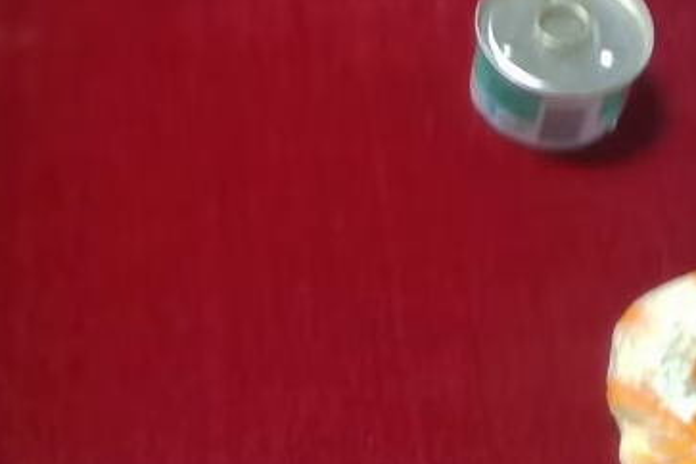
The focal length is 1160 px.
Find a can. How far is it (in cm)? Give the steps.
Location: (564, 27)
Opposite edges: (477, 47), (647, 62)
Apparent size = √((647 - 477)² + (62 - 47)²) = 171 px
Actual size ≈ 6.0 cm
Depth = focal length · actual size / apparent size = 1160 · 6.0 / 171 = 40.7 cm
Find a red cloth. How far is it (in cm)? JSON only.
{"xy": [177, 300], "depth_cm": 40.0}
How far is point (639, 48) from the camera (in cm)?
42.0
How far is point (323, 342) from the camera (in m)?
0.393
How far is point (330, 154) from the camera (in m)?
0.435
